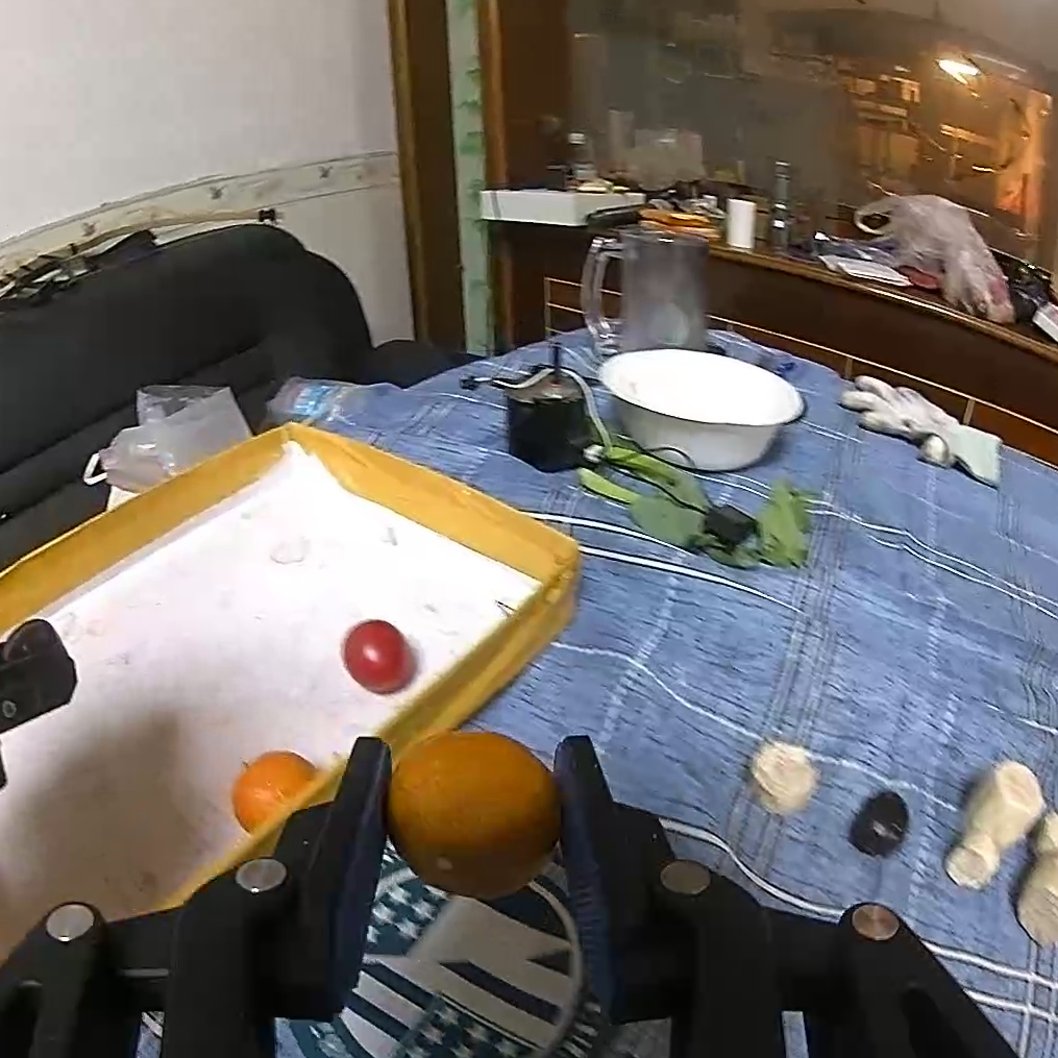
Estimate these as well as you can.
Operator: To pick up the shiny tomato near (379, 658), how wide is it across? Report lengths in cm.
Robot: 2.8 centimetres
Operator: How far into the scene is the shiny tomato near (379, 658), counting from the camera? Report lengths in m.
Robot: 0.271 metres
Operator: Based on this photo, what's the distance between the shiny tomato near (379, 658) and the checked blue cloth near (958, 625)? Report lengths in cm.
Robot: 31.5 centimetres
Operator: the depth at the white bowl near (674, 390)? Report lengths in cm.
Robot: 47.4 centimetres
